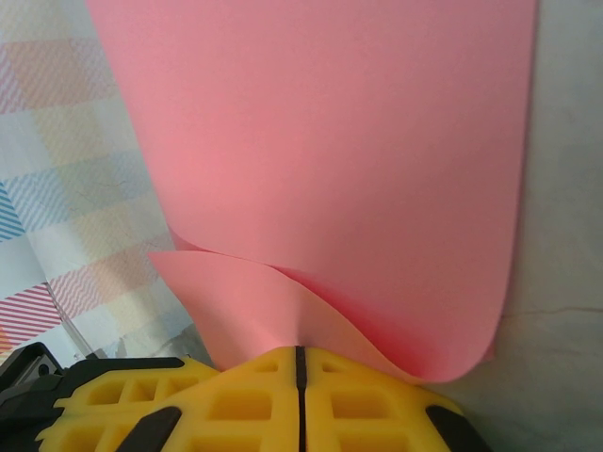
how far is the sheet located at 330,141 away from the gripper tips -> 5.8 centimetres
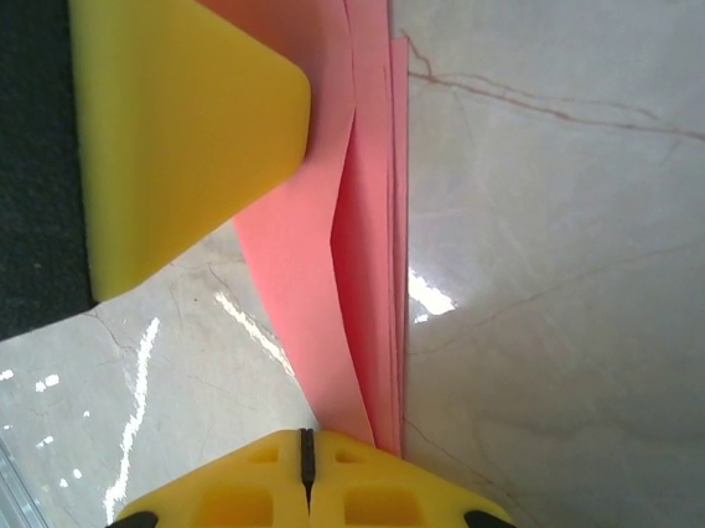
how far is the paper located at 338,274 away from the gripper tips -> 3.8 centimetres
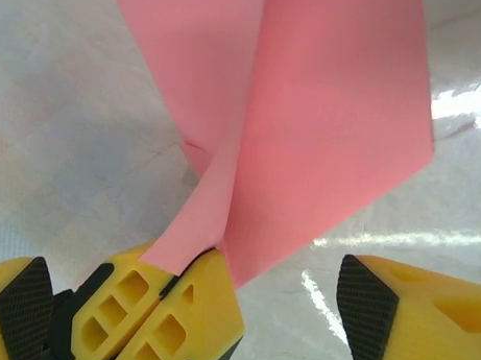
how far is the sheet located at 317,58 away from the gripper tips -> 7.3 centimetres
